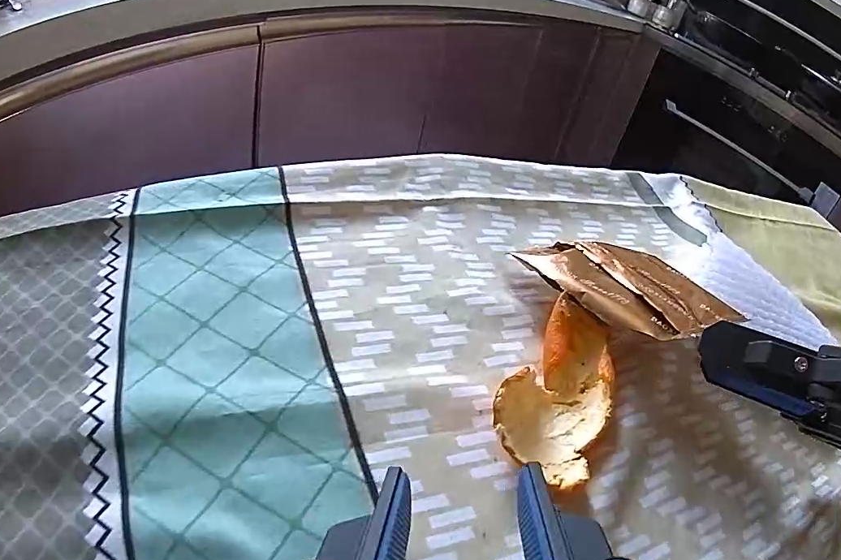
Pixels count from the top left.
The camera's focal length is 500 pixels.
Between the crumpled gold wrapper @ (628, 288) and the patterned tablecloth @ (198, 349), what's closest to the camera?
patterned tablecloth

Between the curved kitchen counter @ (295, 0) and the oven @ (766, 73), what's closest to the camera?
curved kitchen counter

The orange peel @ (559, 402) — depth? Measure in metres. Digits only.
0.192

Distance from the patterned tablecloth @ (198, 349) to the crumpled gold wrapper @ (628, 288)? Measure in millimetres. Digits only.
177

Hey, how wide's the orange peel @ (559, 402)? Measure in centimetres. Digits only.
4.0

